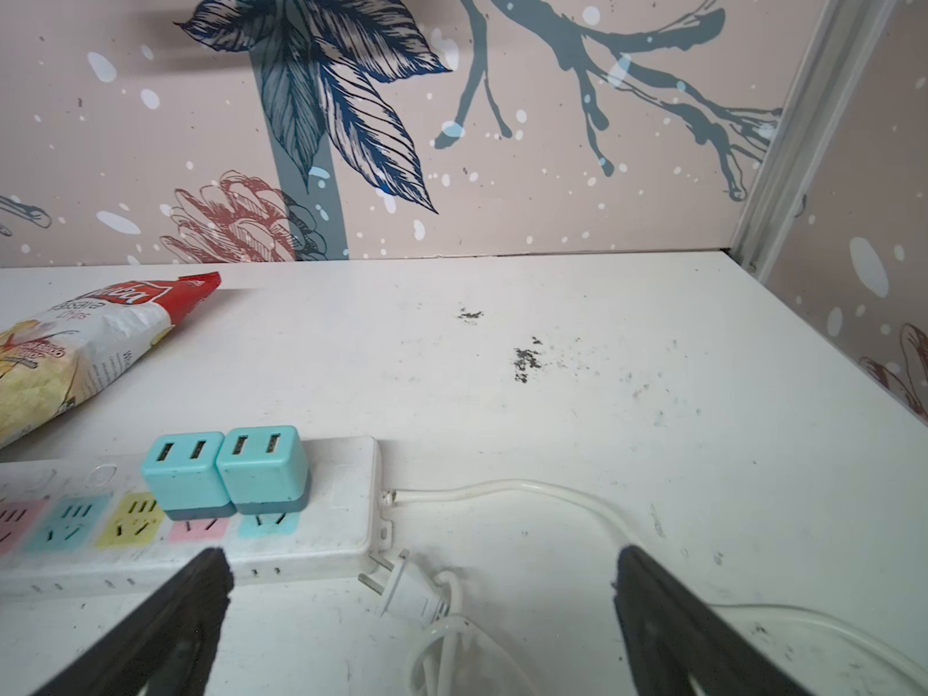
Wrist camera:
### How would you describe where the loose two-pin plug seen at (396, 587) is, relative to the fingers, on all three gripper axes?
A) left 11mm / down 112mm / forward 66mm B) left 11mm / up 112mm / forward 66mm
A)

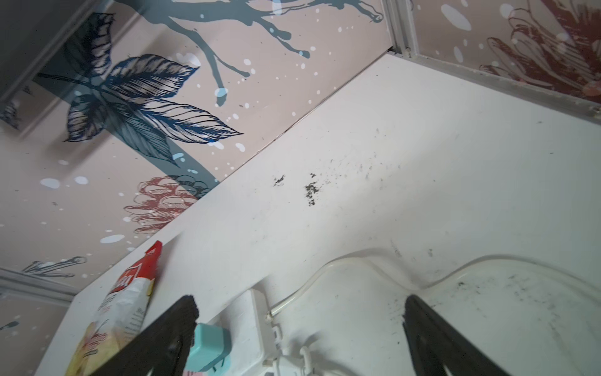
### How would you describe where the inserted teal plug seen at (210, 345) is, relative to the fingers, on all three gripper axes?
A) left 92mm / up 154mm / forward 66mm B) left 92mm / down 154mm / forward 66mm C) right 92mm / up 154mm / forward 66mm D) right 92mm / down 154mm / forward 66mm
B)

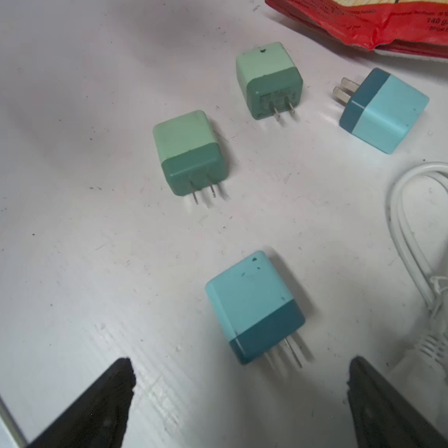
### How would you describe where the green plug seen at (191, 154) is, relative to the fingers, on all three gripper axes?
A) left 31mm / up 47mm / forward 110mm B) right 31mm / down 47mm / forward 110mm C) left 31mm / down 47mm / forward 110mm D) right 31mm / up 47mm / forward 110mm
A)

